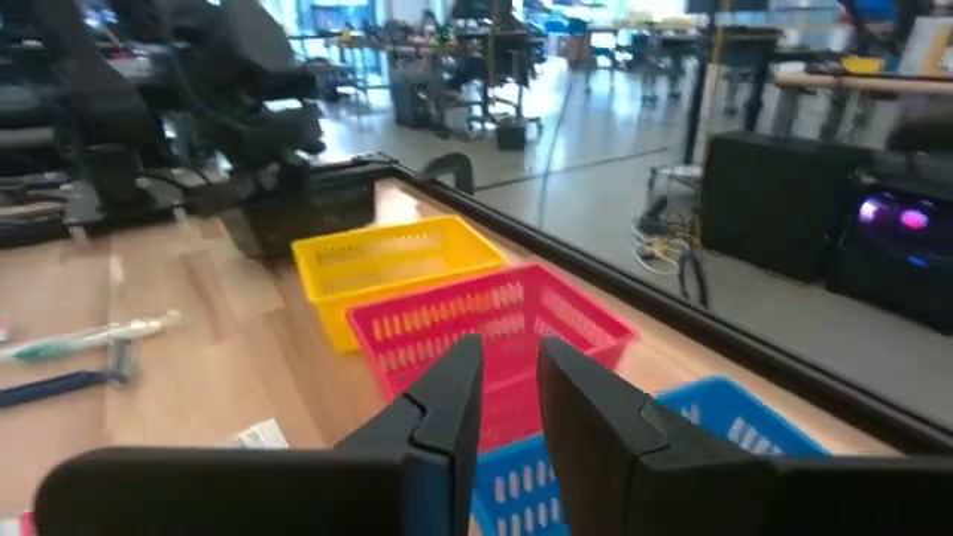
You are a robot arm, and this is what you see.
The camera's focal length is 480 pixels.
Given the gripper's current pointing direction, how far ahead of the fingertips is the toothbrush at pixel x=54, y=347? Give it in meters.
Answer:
0.225
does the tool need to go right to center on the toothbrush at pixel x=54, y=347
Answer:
nope
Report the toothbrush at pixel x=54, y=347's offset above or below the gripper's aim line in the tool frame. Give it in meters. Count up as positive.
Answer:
-0.127
